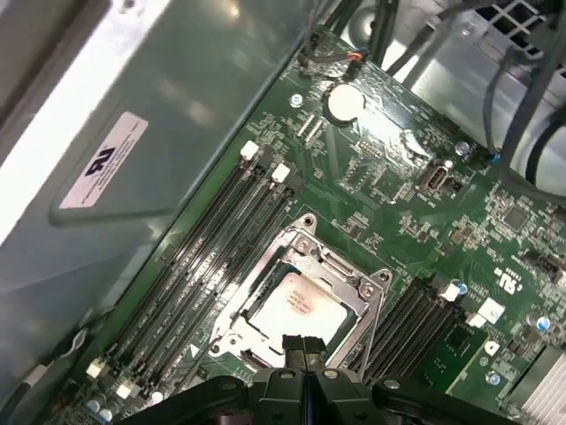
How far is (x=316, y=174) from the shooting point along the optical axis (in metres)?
0.207

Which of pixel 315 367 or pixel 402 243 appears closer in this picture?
pixel 315 367

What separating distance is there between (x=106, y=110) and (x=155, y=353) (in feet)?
0.565

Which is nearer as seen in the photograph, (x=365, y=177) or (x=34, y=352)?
(x=34, y=352)

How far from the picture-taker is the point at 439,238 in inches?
8.27

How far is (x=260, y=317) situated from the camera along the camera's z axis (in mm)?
204

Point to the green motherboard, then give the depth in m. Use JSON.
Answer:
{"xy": [401, 198], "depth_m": 0.208}

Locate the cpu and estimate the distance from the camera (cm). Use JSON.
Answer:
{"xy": [299, 306], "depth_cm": 20.3}

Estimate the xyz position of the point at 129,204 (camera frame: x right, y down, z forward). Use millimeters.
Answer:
(-58, -5, 131)

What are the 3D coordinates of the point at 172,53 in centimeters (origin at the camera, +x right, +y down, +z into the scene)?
(-2.8, -4.2, 8.9)

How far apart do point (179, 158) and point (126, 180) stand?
1.48 inches

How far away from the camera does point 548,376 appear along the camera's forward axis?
0.205 m

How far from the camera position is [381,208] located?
0.209 metres

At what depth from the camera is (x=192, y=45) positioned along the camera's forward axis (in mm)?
95

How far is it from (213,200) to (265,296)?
0.064 metres

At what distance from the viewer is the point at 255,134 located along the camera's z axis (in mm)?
205

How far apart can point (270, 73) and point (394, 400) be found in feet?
0.549

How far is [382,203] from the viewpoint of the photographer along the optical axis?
0.684ft

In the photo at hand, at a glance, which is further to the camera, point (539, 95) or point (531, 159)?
point (531, 159)
